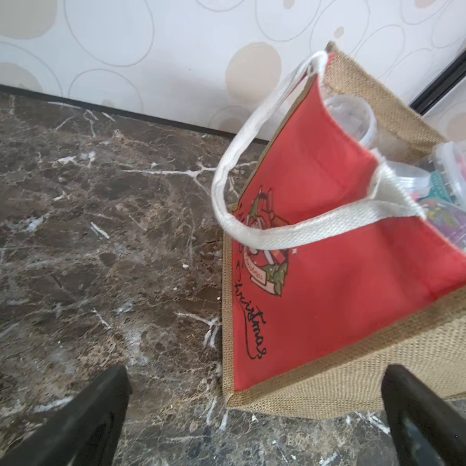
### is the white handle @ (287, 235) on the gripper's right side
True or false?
true

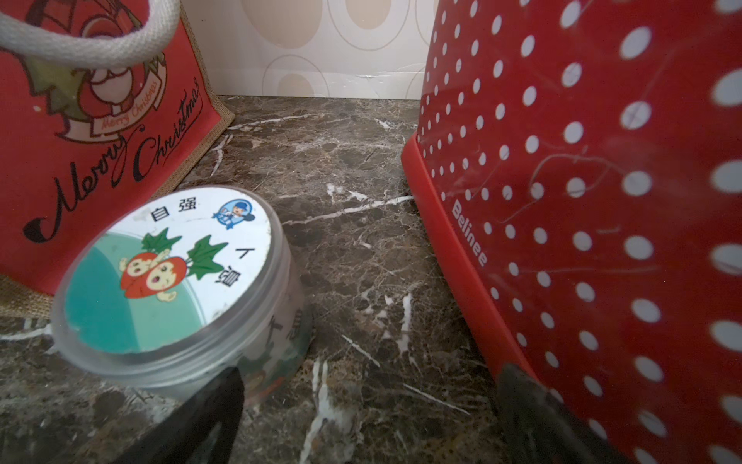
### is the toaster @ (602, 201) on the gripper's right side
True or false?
true

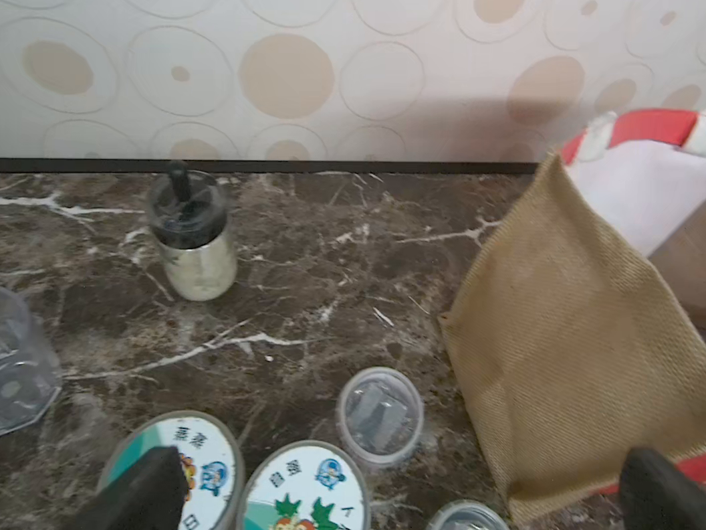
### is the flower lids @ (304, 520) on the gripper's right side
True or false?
false

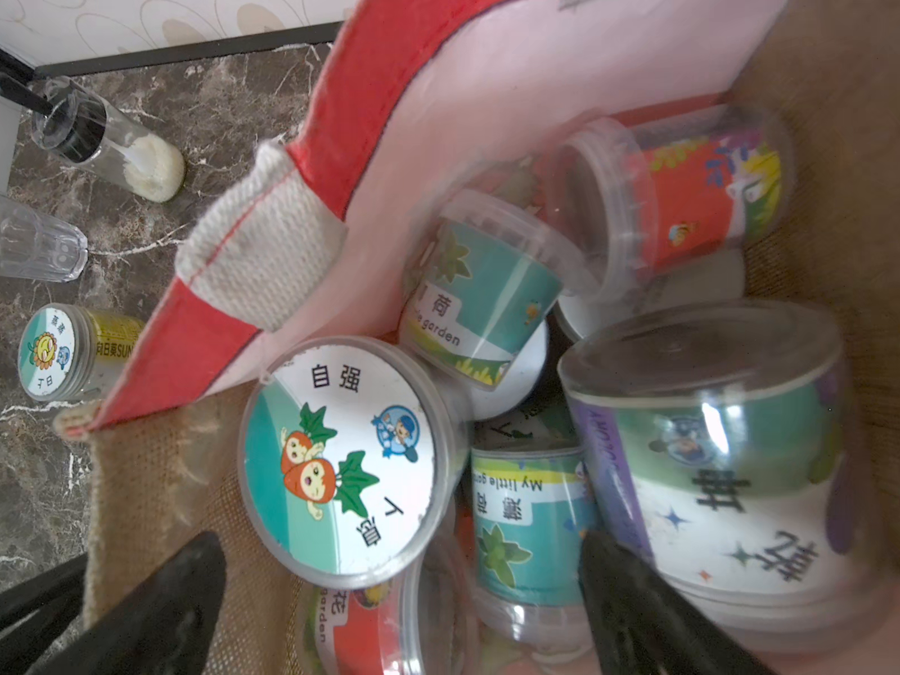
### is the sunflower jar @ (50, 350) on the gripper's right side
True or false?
false

